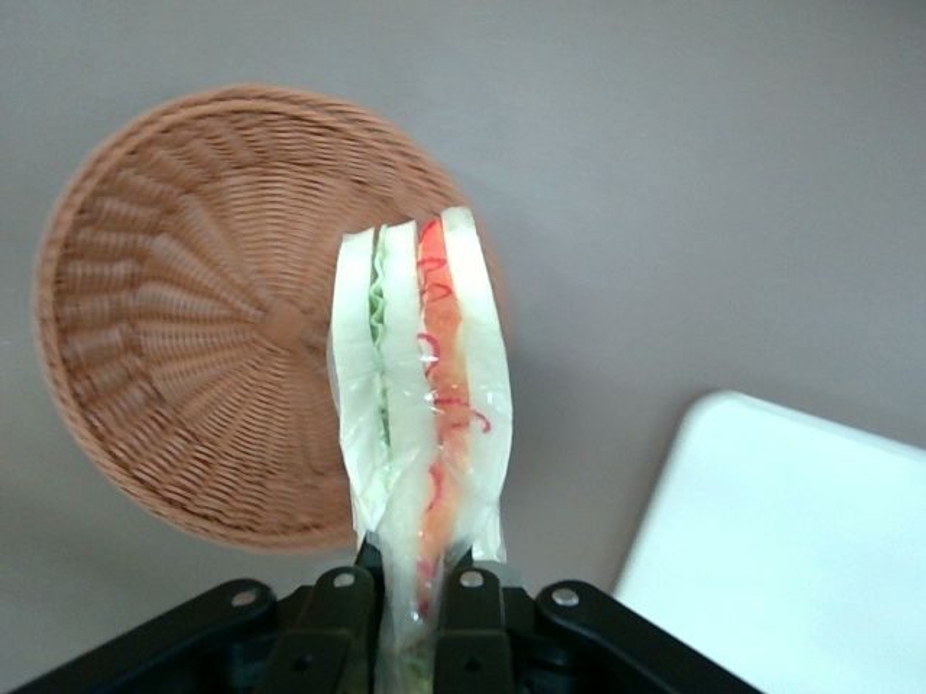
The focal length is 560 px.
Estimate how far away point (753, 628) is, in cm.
44.6
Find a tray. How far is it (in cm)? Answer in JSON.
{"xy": [789, 544], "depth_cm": 43.3}
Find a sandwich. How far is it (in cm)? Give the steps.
Position in the image: (421, 389)
Edges: (345, 461), (510, 442)
Size in the image = √((510 - 345)² + (461 - 442)²) = 166 px
True size ≈ 4.5 cm
Depth = focal length · true size / size in the image = 560 · 4.5 / 166 = 15.2 cm
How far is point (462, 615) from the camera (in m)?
0.103
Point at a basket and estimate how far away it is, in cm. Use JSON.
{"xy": [190, 326], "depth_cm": 38.8}
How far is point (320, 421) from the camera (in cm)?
39.8
